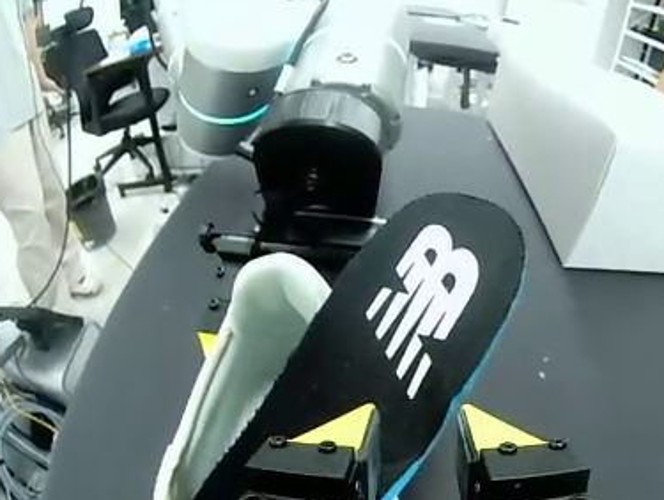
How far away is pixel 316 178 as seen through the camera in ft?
0.609

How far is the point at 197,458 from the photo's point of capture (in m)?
0.131

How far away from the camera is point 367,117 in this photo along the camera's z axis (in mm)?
178

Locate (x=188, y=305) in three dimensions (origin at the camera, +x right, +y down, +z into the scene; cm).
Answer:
(-11.9, 4.2, 28.8)

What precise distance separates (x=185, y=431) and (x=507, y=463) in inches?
4.62

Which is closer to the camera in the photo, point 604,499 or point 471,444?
point 471,444

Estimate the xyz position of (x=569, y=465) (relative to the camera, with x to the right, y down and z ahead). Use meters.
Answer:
(0.051, 0.049, 0.061)

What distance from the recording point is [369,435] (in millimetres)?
89

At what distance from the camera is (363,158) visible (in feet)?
0.589

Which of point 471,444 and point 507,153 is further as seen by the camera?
point 507,153

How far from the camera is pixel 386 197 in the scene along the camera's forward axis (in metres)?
0.391

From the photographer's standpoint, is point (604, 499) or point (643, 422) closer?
point (604, 499)

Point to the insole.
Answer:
(427, 291)

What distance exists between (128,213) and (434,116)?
5.699 ft

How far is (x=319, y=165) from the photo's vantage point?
187mm

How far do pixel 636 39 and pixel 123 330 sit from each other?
529.5 cm

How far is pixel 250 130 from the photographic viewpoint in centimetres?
36.1

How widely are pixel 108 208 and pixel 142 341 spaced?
5.435ft
